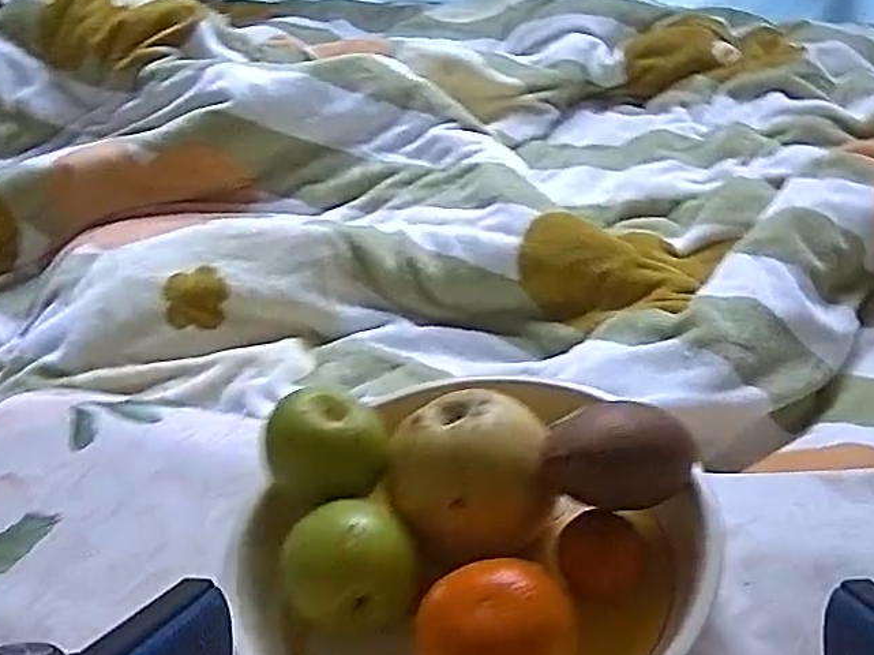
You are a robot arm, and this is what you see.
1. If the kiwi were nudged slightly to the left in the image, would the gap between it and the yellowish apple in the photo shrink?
Yes
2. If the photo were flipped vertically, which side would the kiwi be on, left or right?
Right
